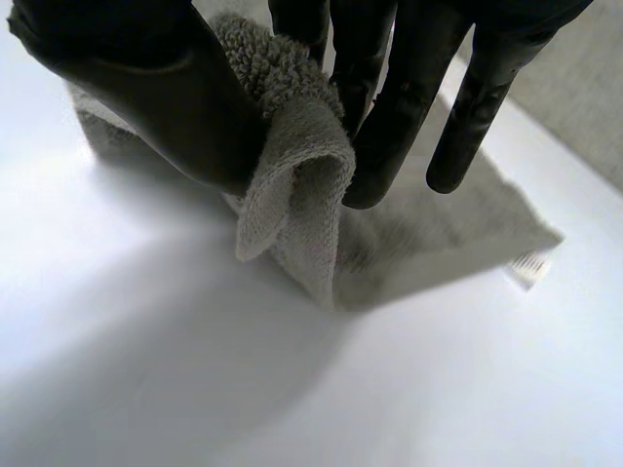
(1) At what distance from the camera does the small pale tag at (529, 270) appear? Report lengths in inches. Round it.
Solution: 11 in
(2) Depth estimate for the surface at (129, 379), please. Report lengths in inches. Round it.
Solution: 5 in
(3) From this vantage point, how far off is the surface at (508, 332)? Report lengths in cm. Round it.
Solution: 23 cm
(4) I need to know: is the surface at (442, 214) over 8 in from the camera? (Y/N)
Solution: Y
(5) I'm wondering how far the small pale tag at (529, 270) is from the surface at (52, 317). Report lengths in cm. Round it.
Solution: 29 cm
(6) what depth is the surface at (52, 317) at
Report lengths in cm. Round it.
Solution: 13 cm
